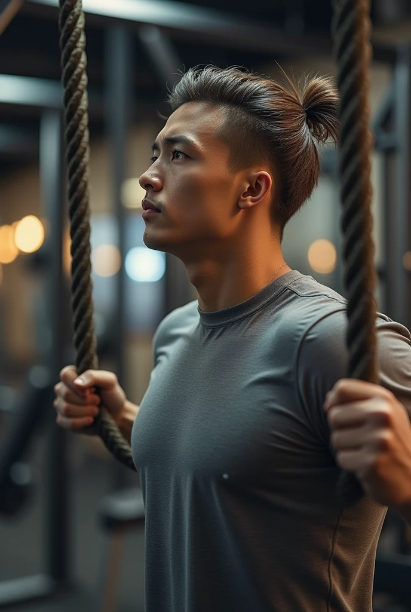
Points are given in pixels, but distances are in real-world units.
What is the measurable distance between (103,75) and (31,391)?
8.44 ft

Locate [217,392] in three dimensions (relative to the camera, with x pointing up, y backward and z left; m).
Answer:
(-0.11, -0.87, -0.01)

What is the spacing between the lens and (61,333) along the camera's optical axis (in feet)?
9.98

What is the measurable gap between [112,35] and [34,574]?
8.13ft

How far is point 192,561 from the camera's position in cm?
85

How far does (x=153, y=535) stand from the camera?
0.95m

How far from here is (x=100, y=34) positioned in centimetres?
422

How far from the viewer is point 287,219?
3.34 ft

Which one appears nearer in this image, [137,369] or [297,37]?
[297,37]

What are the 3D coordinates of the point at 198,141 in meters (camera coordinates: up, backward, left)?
(0.22, -0.94, 0.01)

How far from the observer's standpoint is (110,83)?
3199 millimetres

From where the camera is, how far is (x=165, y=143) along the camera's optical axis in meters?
0.95

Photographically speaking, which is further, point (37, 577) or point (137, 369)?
point (137, 369)

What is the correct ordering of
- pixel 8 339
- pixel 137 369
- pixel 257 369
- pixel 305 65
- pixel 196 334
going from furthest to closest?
pixel 8 339, pixel 137 369, pixel 305 65, pixel 196 334, pixel 257 369

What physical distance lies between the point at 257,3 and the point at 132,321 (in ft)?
8.62

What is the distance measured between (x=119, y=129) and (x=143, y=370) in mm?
3039

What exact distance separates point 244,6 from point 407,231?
6.16ft

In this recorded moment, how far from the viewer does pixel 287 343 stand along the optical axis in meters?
0.82

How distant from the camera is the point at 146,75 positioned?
188 inches

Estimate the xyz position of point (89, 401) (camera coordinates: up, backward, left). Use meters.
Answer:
(-0.14, -1.03, 0.17)

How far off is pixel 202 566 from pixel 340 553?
16 cm

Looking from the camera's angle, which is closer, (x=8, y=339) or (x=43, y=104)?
(x=43, y=104)

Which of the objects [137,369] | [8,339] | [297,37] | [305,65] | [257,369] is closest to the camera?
[257,369]
